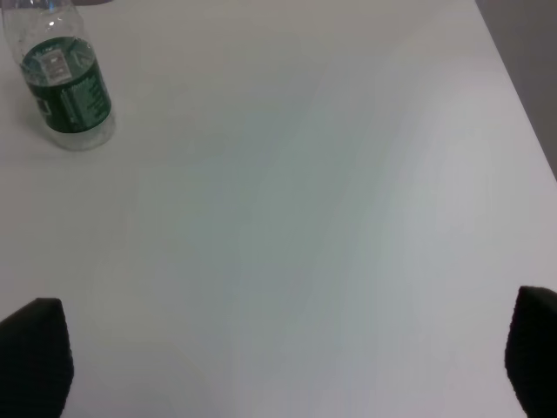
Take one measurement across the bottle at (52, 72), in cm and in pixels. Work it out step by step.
Real size ≈ 5.0 cm
Edges: (26, 82), (95, 56)
Size in the image = √((95 − 26)² + (82 − 56)²) = 74 px
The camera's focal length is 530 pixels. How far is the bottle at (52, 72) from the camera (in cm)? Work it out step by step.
Distance = focal length × real size ÷ size in the image = 530 × 5.0 ÷ 74 = 35.8 cm
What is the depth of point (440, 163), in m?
0.47
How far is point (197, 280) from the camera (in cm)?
37.9
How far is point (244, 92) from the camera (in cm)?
51.2
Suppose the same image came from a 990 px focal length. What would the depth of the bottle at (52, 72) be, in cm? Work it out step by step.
Distance = focal length × real size ÷ size in the image = 990 × 5.0 ÷ 74 = 66.9 cm
